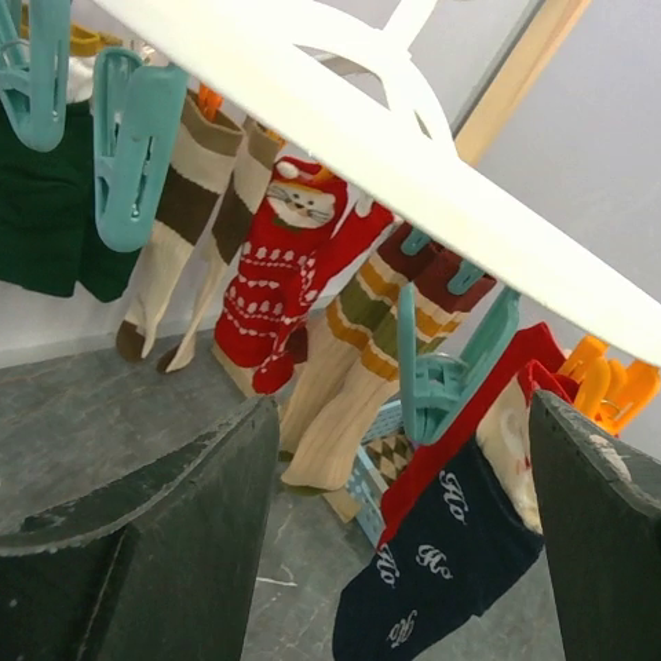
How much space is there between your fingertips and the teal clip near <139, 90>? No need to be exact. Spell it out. eleven centimetres
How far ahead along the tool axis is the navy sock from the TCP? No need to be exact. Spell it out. four centimetres
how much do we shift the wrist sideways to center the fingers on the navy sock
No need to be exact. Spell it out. right: three centimetres
